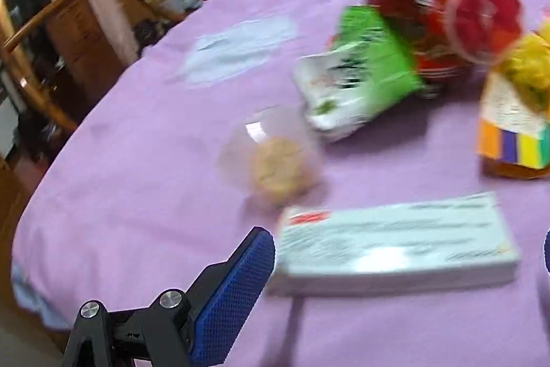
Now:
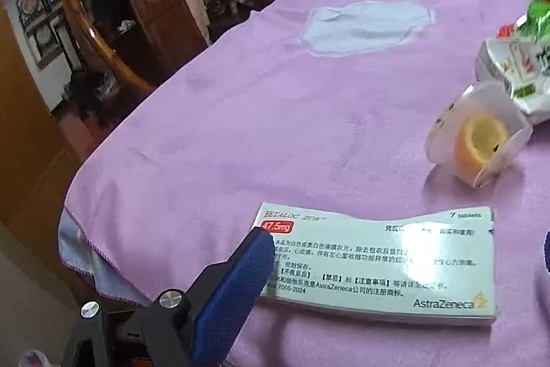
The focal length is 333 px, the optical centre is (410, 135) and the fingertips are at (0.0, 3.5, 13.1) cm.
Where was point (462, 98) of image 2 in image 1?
[247, 128]
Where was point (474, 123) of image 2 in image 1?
[260, 151]
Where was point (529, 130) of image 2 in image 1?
[313, 150]
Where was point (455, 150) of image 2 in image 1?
[251, 178]
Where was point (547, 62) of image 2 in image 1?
[344, 73]
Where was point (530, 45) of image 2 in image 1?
[329, 58]
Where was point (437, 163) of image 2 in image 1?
[244, 189]
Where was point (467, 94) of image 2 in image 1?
[252, 122]
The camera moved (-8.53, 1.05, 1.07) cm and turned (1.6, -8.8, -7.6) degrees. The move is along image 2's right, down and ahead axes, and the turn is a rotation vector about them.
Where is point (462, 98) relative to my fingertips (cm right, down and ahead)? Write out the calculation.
In image 1: (247, 128)
Lens distortion: too large to triangulate
Depth by eye ≈ 15.6 cm
Right of the camera = (x − centre x) × depth / focal length = (462 − 410) × 15.6 / 333 = 2.4 cm
Down from the camera = (y − centre y) × depth / focal length = (98 − 135) × 15.6 / 333 = -1.7 cm
From the fingertips = (right, down, depth) − fingertips = (2.4, -1.7, 15.6) − (0.0, 3.5, 13.1) = (2.4, -5.2, 2.5) cm
Between the fingers? no
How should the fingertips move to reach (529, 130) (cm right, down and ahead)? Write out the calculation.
In image 1: (313, 150)
Lens distortion: small
With the camera's turn undone = (313, 150) rotated by (-1.6, 8.8, 7.6) degrees = (365, 149)
Shift in x = 365 − 529 = -164 px
Pixels from centre = 365 − 410 = -45 px
Depth = (focal length × move right − pixels from centre × move ahead) / shift = (333 × (-8.53) − (-45) × 1.07) / (-164) = (-2840.49 − (-48.15)) / (-164) = -2792.34 / (-164) = 17.0 cm
Right of the camera ≈ 6.3 cm
Down from the camera ≈ -0.3 cm
From the fingertips = (right, down, depth) − fingertips = (6.3, -0.3, 17.0) − (0.0, 3.5, 13.1) = (6.3, -3.8, 3.9) cm
Between the fingers? no
